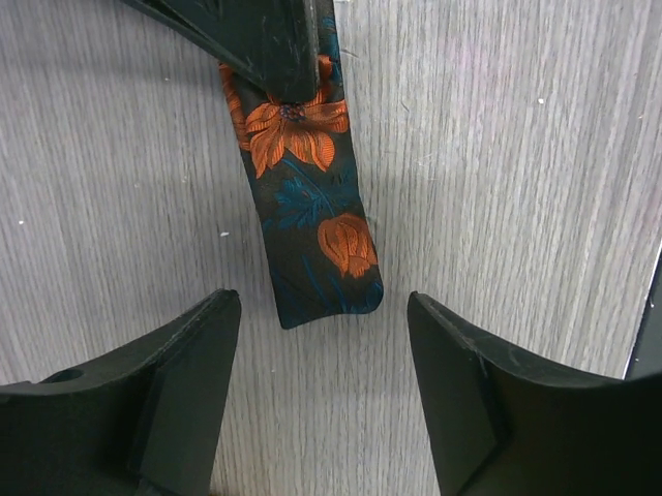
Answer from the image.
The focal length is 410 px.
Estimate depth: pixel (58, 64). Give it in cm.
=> roughly 13.7 centimetres
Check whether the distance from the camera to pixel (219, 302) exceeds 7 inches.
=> no
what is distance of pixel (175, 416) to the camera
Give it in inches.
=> roughly 3.4 inches
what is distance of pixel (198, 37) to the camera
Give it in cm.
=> roughly 10.6 centimetres
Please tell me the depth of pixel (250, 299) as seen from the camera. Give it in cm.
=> roughly 16.5 centimetres
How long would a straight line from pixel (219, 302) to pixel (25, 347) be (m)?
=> roughly 0.109 metres
